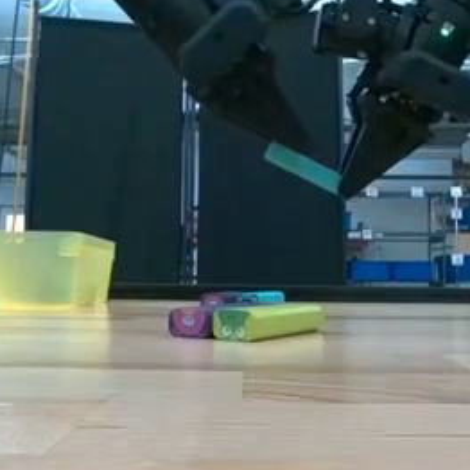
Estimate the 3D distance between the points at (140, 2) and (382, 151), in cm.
20.3
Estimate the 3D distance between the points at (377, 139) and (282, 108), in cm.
7.5
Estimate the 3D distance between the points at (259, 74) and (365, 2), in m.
0.086
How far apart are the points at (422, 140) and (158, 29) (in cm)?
20.4
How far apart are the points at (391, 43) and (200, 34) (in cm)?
14.6
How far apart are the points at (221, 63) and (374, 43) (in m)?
0.131
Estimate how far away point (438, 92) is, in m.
0.354
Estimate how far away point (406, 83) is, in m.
0.353
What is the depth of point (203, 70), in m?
0.348
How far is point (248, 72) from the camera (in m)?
0.384
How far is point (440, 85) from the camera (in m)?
0.353
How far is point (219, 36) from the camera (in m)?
0.346
